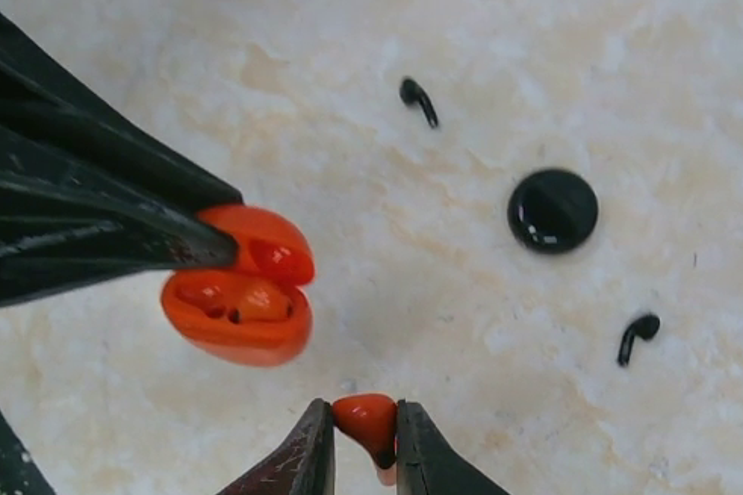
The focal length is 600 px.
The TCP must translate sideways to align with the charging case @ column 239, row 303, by 4 cm to the left.
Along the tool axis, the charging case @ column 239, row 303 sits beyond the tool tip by 5 cm.
